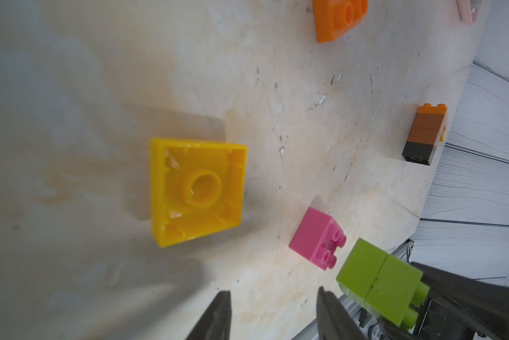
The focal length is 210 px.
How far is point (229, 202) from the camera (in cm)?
8.2
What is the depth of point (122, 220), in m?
0.068
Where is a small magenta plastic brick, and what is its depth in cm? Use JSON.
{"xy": [318, 236], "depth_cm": 13.8}
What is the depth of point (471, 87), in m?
0.554
